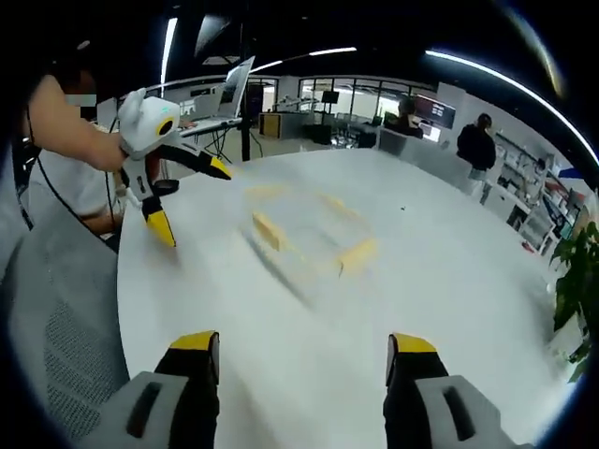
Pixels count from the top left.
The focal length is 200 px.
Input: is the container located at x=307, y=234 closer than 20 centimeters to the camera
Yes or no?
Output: no
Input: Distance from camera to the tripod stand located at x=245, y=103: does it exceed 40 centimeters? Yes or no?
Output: yes
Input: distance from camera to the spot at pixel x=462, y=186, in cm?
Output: Roughly 76.7 centimeters.
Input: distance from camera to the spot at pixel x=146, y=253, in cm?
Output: 26.2 centimeters or so.
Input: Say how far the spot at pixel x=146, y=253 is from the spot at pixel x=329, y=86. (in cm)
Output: 636.1 centimeters or so.
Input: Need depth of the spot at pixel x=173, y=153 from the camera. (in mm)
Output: It's about 231 millimeters away.
